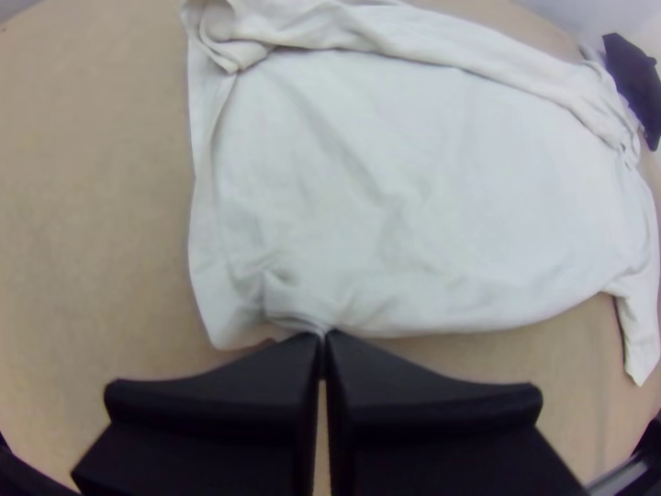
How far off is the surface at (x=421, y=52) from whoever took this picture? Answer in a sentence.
The surface at (x=421, y=52) has a depth from the camera of 0.216 meters.

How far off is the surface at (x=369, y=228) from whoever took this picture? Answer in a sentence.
The surface at (x=369, y=228) has a depth from the camera of 0.169 meters.

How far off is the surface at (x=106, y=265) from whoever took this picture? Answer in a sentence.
The surface at (x=106, y=265) has a depth from the camera of 0.139 meters.

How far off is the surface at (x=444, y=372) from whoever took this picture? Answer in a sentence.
The surface at (x=444, y=372) has a depth from the camera of 0.173 meters.

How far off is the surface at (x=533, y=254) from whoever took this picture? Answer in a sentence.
The surface at (x=533, y=254) has a depth from the camera of 0.201 meters.

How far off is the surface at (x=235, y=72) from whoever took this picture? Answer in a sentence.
The surface at (x=235, y=72) has a depth from the camera of 0.176 meters.

